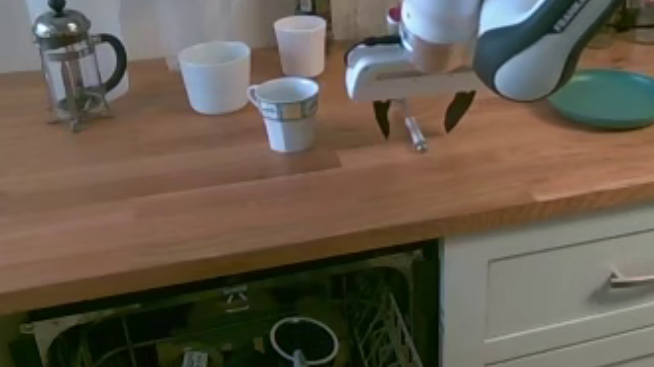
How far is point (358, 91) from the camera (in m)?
0.929
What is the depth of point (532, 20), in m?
0.719
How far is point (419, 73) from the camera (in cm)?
93.1
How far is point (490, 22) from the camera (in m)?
0.773
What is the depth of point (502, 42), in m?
0.742
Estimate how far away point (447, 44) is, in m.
0.857
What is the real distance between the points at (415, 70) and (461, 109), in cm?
11.9
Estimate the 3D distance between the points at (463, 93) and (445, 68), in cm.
10.9
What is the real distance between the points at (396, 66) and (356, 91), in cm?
6.0
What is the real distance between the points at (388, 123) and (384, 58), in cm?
13.4
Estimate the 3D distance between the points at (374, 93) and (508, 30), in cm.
24.5
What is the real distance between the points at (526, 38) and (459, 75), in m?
0.225
